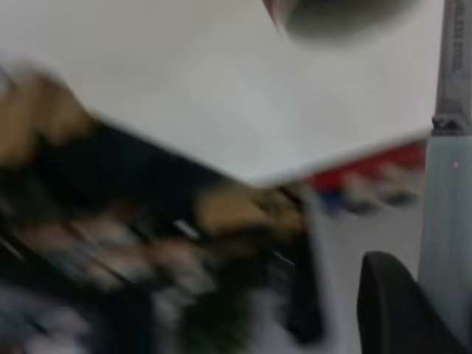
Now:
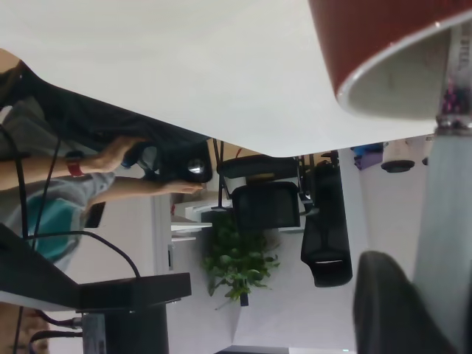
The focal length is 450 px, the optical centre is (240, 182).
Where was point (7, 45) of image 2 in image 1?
[53, 70]
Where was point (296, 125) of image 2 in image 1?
[266, 141]
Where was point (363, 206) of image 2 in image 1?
[341, 255]
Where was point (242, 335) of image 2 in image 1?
out of view
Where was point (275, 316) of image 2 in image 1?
out of view
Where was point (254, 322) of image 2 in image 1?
out of view
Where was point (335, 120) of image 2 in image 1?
[295, 133]
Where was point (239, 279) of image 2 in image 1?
out of view
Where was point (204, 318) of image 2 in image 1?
out of view
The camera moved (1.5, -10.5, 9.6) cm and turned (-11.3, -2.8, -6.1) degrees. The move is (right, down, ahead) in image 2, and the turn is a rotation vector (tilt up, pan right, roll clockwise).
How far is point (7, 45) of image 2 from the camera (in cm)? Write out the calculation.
Same point in image 1: (53, 70)
Lens distortion: small
Corrected for the turn = (53, 70) rotated by (11.3, 2.8, 6.1) degrees = (84, -47)
Parallax in y = -47 - 45 = -92 px
Pixels from centre = -47 - 182 = -229 px
Depth = (focal length * move down - pixels from centre * move ahead) / parallax = (450 * (-10.5) - (-229) * 9.6) / (-92) = (-4725 - (-2198.4)) / (-92) = -2526.6 / (-92) = 27.5 cm
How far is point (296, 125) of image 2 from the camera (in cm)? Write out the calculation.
Same point in image 1: (266, 141)
Lens distortion: small
Corrected for the turn = (266, 141) rotated by (11.3, 2.8, 6.1) degrees = (299, 53)
Parallax in y = 53 - 125 = -72 px
Pixels from centre = 53 - 182 = -129 px
Depth = (focal length * move down - pixels from centre * move ahead) / parallax = (450 * (-10.5) - (-129) * 9.6) / (-72) = (-4725 - (-1238.4)) / (-72) = -3486.6 / (-72) = 48.4 cm
